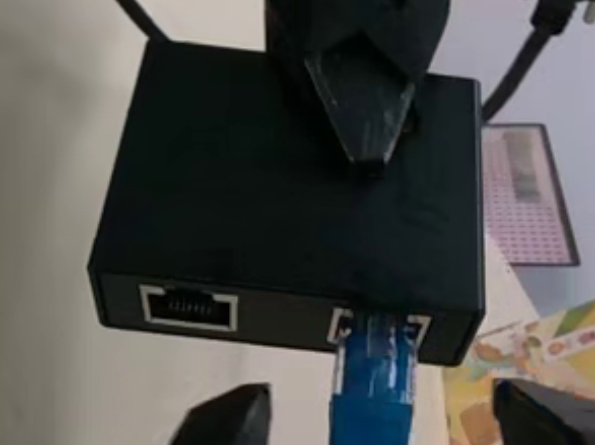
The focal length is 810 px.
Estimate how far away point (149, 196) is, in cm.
12.1
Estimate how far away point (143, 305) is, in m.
0.123
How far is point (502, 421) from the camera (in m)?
0.097
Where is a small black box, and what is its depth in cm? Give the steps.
Pixel: (240, 234)
Opposite edges: (111, 181), (480, 223)
Size in pixels = sqrt((480 - 111)^2 + (223 - 181)^2) = 371 px
Actual size ≈ 5.7 cm
Distance from the camera = focal length * actual size / size in pixels = 810 * 5.7 / 371 = 12.4 cm
